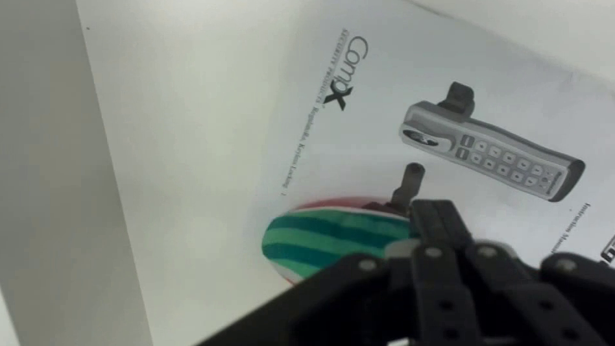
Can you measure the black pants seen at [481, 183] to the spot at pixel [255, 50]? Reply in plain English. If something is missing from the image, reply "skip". skip
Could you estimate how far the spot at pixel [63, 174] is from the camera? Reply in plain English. From the lens, the spot at pixel [63, 174] is about 0.238 m away.
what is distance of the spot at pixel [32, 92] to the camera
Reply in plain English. The camera sees the spot at pixel [32, 92] at a depth of 0.219 m.
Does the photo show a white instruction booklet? yes
